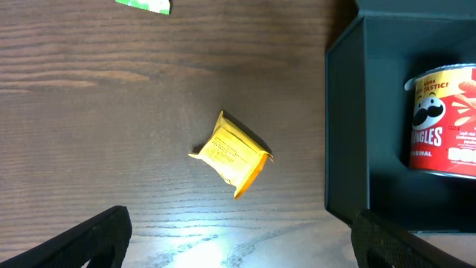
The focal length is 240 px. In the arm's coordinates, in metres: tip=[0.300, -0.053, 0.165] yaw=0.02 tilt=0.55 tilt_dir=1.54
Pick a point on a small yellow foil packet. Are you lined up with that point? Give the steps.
Small yellow foil packet: at (232, 152)
Where the gripper would land: (234, 181)
Error right in the picture: about -0.001 m
Error up in the picture: about 0.029 m
Picture right, in the arm's axes = (cos(yaw), sin(yaw)) = (cos(0.02), sin(0.02)) = (1.000, 0.020)
Picture up, in the arm's axes = (-sin(yaw), cos(yaw)) = (-0.020, 1.000)
Move = error right * picture right + error up * picture up = -0.001 * (1.000, 0.020) + 0.029 * (-0.020, 1.000) = (-0.002, 0.029) m
New position = tip + move = (0.300, -0.053) + (-0.002, 0.029) = (0.298, -0.024) m
Length of the move = sqrt((-0.002)^2 + 0.029^2) = 0.029 m
Lined up (within 0.02 m)? 0.029 >= 0.02, so no
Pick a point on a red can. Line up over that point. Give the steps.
Red can: at (443, 122)
Where the gripper would land: (234, 181)
Error right in the picture: about 0.192 m
Error up in the picture: about 0.057 m
Picture right, in the arm's axes = (cos(yaw), sin(yaw)) = (cos(0.02), sin(0.02)) = (1.000, 0.020)
Picture up, in the arm's axes = (-sin(yaw), cos(yaw)) = (-0.020, 1.000)
Move = error right * picture right + error up * picture up = 0.192 * (1.000, 0.020) + 0.057 * (-0.020, 1.000) = (0.191, 0.061) m
New position = tip + move = (0.300, -0.053) + (0.191, 0.061) = (0.491, 0.008) m
Length of the move = sqrt(0.191^2 + 0.061^2) = 0.201 m
Already lined up (within 0.02 m)? 0.201 >= 0.02, so no
